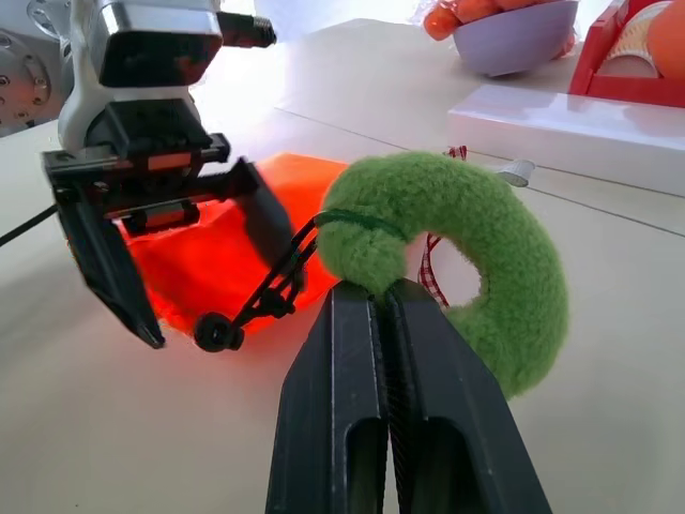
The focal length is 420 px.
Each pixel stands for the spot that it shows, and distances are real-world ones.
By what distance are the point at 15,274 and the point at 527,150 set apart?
0.409 metres

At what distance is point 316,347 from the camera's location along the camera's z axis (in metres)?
0.072

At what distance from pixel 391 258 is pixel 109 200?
0.142 m

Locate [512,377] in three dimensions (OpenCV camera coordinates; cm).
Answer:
(3.9, 2.7, 9.5)

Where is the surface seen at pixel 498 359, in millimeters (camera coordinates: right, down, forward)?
(36, 23, 94)

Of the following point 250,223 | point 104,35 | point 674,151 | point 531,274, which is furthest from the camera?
point 674,151

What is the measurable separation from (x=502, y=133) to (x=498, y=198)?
30.7 cm

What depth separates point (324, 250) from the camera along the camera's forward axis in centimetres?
9.6

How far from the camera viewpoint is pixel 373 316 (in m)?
0.081

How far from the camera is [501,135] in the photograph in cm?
36.6

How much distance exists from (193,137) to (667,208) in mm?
301

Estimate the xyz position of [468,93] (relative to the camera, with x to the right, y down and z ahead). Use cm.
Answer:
(15.0, -18.8, 48.1)

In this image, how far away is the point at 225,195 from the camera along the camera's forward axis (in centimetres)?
21.6

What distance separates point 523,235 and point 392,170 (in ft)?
0.107

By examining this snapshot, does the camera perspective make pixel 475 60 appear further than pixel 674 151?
Yes

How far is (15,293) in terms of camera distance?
0.922 ft

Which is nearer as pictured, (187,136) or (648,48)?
(187,136)

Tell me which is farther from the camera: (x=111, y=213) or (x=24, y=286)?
(x=24, y=286)

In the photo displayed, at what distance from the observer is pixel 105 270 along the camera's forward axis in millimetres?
148

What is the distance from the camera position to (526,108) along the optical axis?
0.364 meters

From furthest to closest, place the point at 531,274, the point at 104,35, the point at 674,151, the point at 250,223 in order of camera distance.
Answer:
the point at 674,151 → the point at 250,223 → the point at 104,35 → the point at 531,274

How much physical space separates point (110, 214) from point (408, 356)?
16.3 cm

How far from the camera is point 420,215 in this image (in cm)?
9.5
